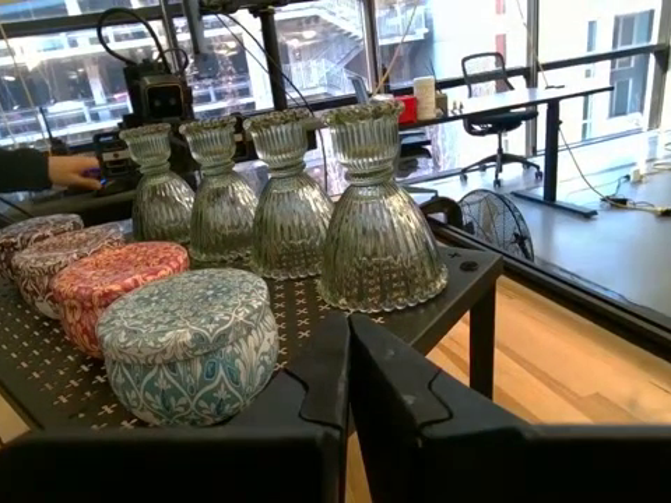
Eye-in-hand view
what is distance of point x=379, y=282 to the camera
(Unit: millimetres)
217 millimetres.
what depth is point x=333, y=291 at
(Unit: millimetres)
Roughly 232 millimetres.
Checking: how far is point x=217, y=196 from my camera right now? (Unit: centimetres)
Maybe 31.1 centimetres.
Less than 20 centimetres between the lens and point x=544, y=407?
no
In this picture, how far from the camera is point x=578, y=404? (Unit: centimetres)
Point x=578, y=404 sits about 32.1 centimetres away.
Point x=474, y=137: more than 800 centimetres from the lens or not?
no
